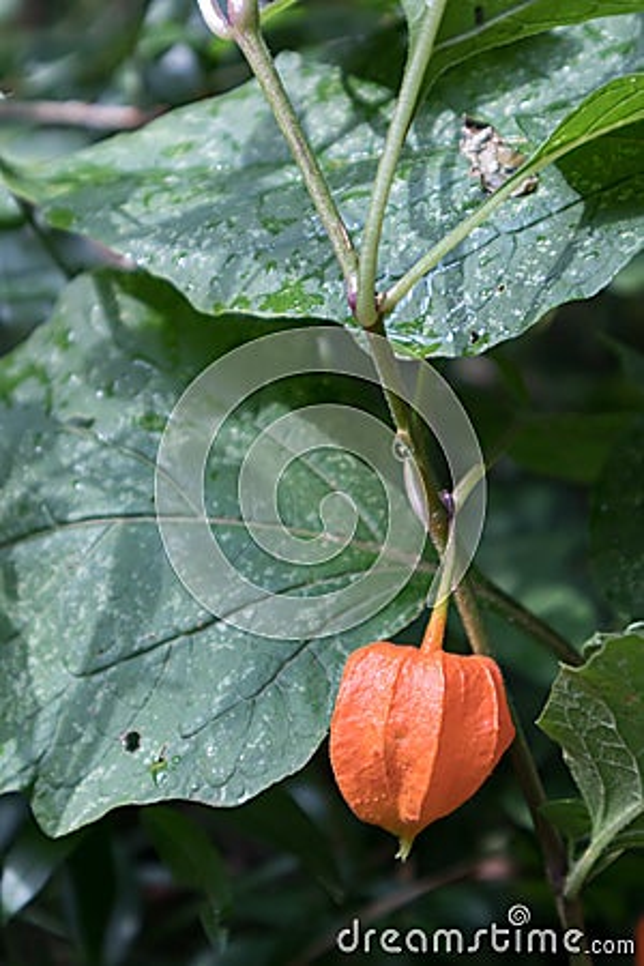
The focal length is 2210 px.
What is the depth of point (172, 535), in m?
0.626
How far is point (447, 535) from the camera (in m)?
0.547
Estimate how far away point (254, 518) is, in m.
0.627
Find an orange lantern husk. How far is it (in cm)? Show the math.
Location: (415, 733)
Edges: (370, 823), (456, 655)
Apparent size = sqrt((456 - 370)^2 + (823 - 655)^2) = 189 px
Actual size ≈ 4.4 cm
Distance from the camera = focal length * actual size / apparent size = 2210 * 4.4 / 189 = 51.4 cm
